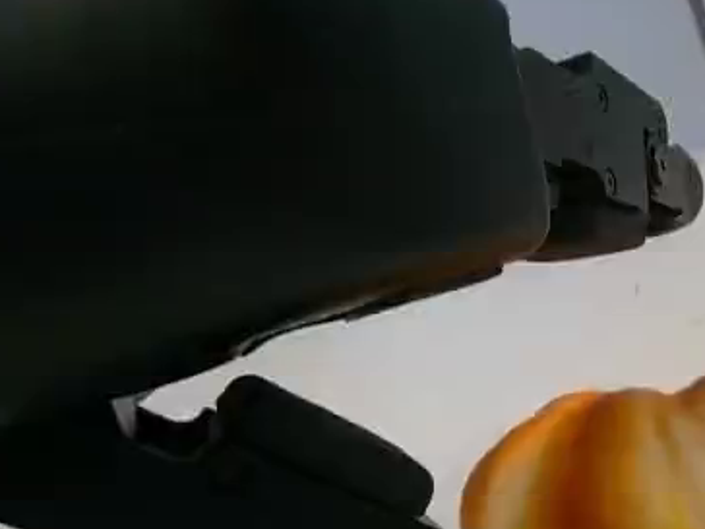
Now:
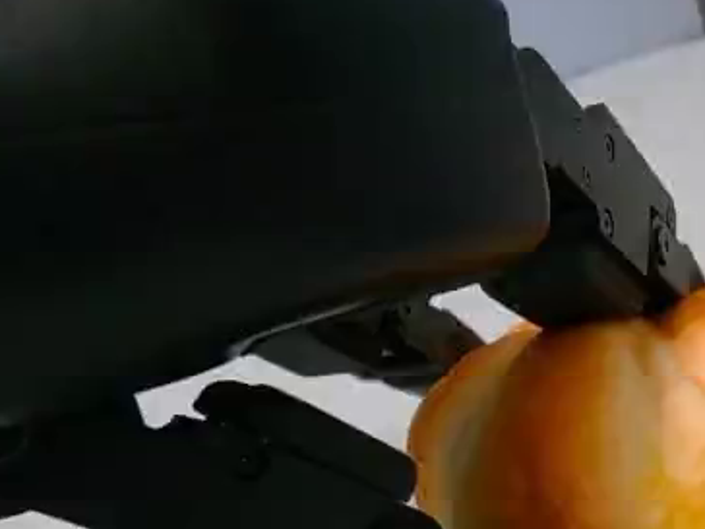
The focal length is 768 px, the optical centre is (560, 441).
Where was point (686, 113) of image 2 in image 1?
out of view
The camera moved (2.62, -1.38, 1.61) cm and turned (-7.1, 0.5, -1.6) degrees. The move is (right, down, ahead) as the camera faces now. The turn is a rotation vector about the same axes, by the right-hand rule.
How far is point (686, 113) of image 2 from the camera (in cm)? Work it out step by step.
In image 1: out of view, so can't triangulate
Estimated depth ≈ 33.0 cm
